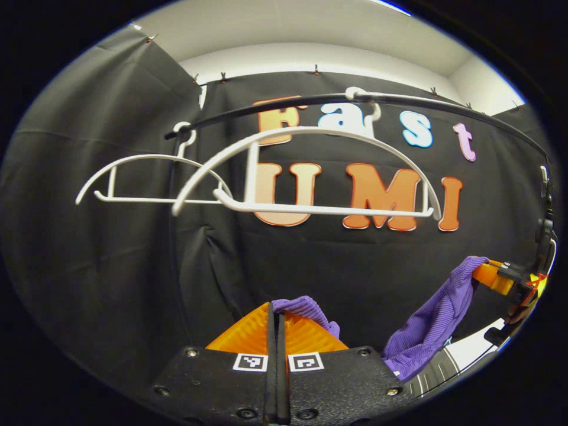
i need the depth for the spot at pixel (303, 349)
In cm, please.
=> Approximately 7 cm
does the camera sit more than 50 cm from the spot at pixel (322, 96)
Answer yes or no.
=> No
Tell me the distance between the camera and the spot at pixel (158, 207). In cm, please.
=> Approximately 58 cm
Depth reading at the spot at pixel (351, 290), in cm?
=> Approximately 77 cm
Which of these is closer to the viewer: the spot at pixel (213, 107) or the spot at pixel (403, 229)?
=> The spot at pixel (403, 229)
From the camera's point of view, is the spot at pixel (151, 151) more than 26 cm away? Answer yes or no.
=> Yes
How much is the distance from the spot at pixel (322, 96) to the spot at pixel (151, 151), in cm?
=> Approximately 62 cm
